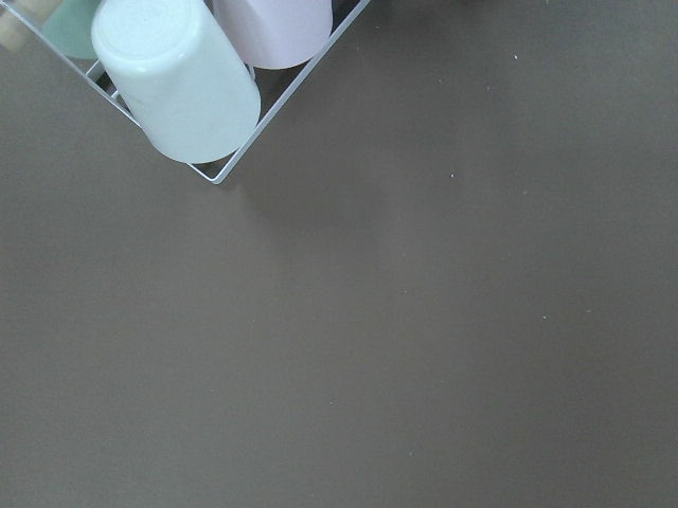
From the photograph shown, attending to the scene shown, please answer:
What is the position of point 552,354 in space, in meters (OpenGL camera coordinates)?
(0.167, -0.076, -0.386)

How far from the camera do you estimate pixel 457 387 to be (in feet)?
1.261

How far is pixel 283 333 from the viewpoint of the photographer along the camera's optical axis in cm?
38.5

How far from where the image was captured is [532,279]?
1.275 feet

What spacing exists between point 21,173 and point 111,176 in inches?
2.83

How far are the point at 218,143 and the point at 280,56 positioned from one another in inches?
2.58

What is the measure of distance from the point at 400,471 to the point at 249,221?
227 millimetres

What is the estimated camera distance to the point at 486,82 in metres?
0.396

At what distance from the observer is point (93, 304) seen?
385 mm

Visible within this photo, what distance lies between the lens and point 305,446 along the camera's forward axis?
381 mm

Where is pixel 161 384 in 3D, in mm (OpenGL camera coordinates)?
(-138, -99, -383)

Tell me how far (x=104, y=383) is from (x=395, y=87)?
1.073 ft

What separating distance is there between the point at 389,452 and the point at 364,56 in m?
0.314

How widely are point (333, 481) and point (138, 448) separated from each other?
0.153 metres

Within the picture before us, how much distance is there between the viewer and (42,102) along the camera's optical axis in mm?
392

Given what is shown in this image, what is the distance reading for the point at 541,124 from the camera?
394mm

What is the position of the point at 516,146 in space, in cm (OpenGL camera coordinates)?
(14.1, 8.8, -39.3)

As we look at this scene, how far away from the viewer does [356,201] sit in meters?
0.390
